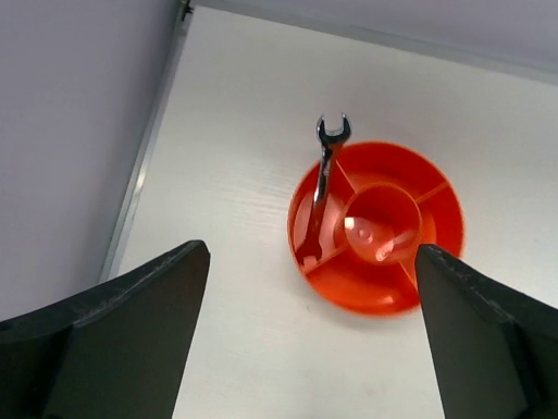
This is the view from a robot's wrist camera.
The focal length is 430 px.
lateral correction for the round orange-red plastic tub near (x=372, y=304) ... Right.
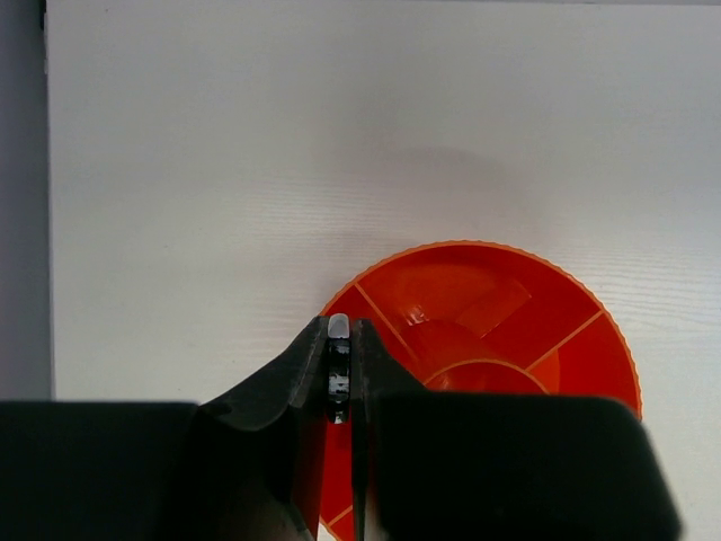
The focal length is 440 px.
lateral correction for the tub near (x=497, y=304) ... Right.
